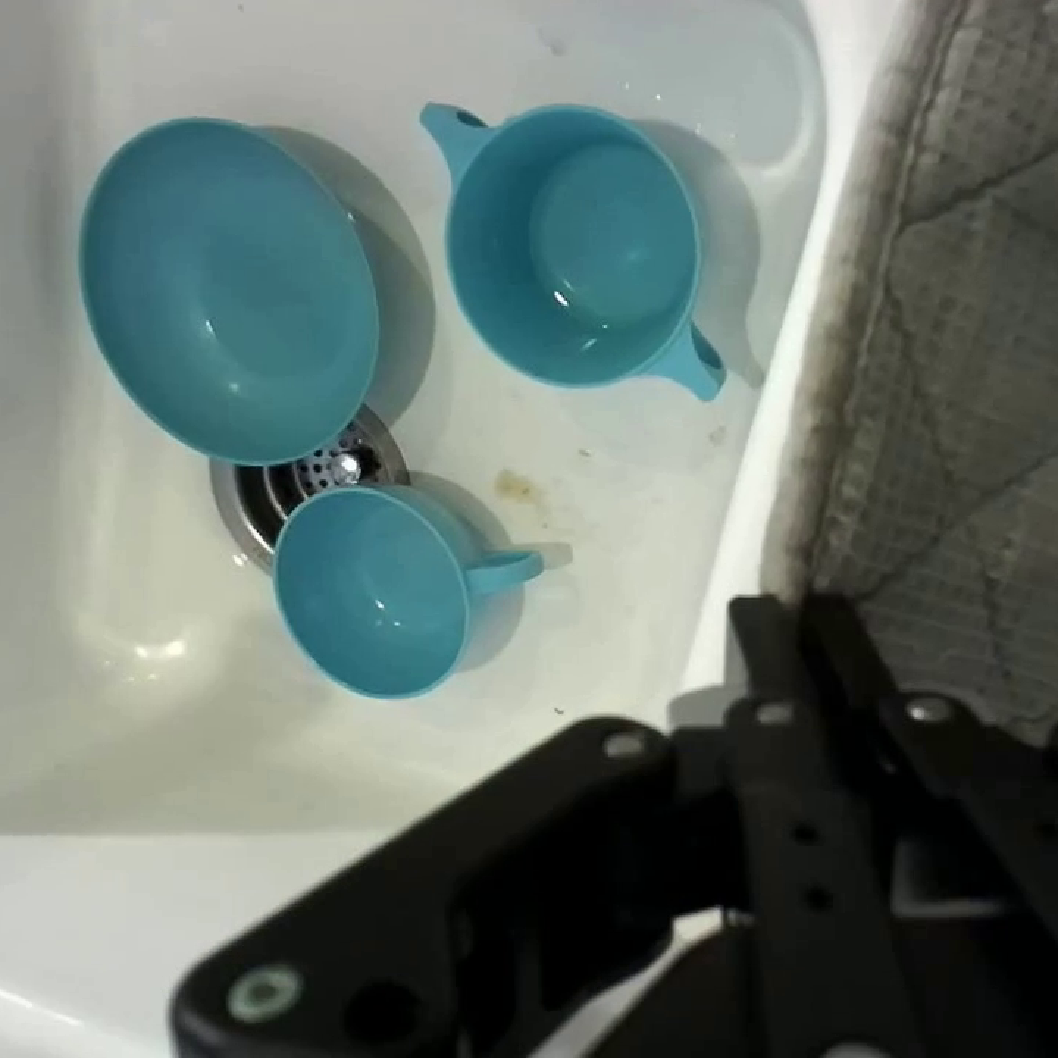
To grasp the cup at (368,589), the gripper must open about 0.098 m.
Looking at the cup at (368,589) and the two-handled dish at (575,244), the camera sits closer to the two-handled dish.
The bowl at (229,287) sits 0.480 m from the camera.
